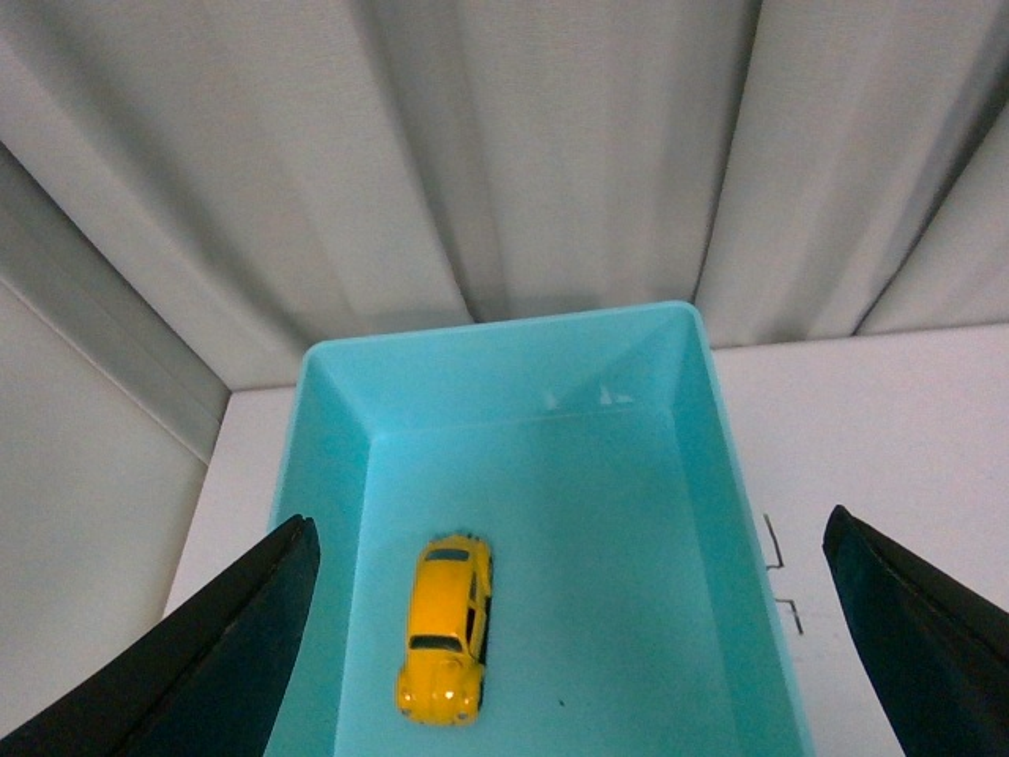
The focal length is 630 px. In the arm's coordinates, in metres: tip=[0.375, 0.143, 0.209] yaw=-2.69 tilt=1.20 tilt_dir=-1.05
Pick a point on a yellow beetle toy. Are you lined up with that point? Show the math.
Yellow beetle toy: pixel (445, 630)
Where the gripper would land, going straight down: below the image
Gap right in the image ≈ -0.074 m
Gap up in the image ≈ 0.061 m
Image right, in the arm's axes = (cos(yaw), sin(yaw)) = (cos(-2.69), sin(-2.69)) = (-0.900, -0.436)
Image up, in the arm's axes = (-sin(yaw), cos(yaw)) = (0.436, -0.900)
Move = gap right × image right + gap up × image up = -0.074 × (-0.900, -0.436) + 0.061 × (0.436, -0.900) = (0.093, -0.023) m
Target = tip + move = (0.375, 0.143) + (0.093, -0.023) = (0.468, 0.120) m
Distance to move = √(0.093² + (-0.023)²) = 0.096 m
Lined up (within 0.02 m)? 0.096 ≥ 0.02, so no
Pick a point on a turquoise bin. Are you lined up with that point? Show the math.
Turquoise bin: pixel (708, 410)
Where the gripper would land, going straight down: below the image
Gap right in the image ≈ 0.075 m
Gap up in the image ≈ 0.159 m
Image right, in the arm's axes = (cos(yaw), sin(yaw)) = (cos(-2.69), sin(-2.69)) = (-0.900, -0.436)
Image up, in the arm's axes = (-sin(yaw), cos(yaw)) = (0.436, -0.900)
Move = gap right × image right + gap up × image up = 0.075 × (-0.900, -0.436) + 0.159 × (0.436, -0.900) = (0.002, -0.176) m
Target = tip + move = (0.375, 0.143) + (0.002, -0.176) = (0.377, -0.033) m
Distance to move = √(0.002² + (-0.176)²) = 0.176 m
Lined up (within 0.02 m)? 0.176 ≥ 0.02, so no
